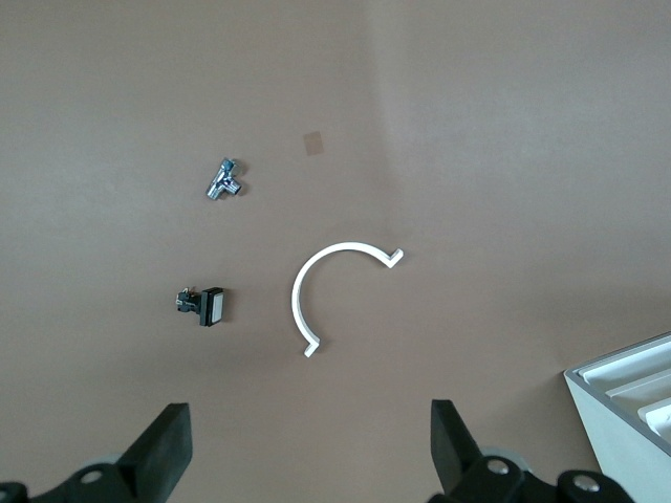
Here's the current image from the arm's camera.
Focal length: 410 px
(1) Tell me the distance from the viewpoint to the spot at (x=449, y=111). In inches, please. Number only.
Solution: 21.5
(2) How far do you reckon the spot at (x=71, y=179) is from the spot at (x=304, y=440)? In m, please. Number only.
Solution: 0.511
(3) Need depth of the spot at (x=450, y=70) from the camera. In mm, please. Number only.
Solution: 540
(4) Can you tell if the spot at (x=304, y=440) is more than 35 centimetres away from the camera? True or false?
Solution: true
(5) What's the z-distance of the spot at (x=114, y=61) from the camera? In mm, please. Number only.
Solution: 554
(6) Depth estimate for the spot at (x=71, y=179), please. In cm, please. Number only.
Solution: 57.6
